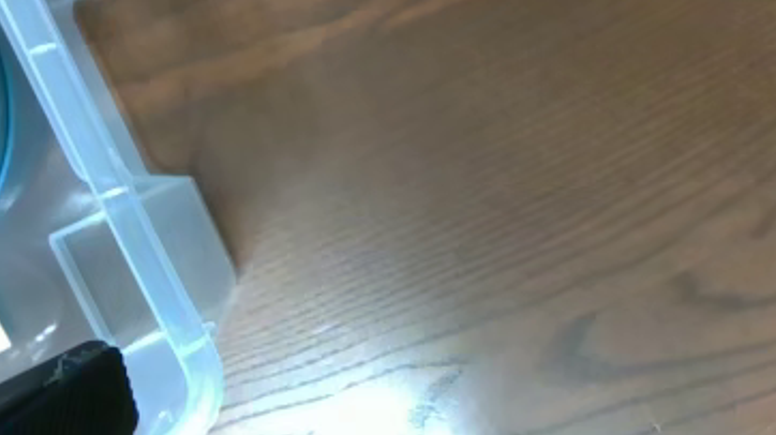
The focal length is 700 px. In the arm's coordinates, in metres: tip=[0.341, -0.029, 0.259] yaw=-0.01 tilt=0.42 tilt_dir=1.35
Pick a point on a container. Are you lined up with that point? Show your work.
Container: at (99, 260)
Going straight down, the gripper lands at: (407, 214)
Gap right in the image: about -0.153 m
Gap up in the image: about -0.023 m
Image right, in the arm's axes = (cos(yaw), sin(yaw)) = (cos(-0.01), sin(-0.01)) = (1.000, -0.010)
Image up, in the arm's axes = (-sin(yaw), cos(yaw)) = (0.010, 1.000)
Move = gap right * image right + gap up * image up = -0.153 * (1.000, -0.010) + (-0.023) * (0.010, 1.000) = (-0.153, -0.021) m
New position = tip + move = (0.341, -0.029) + (-0.153, -0.021) = (0.188, -0.050) m
Length of the move = sqrt((-0.153)^2 + (-0.021)^2) = 0.154 m
Lined up (within 0.02 m)? 0.154 >= 0.02, so no
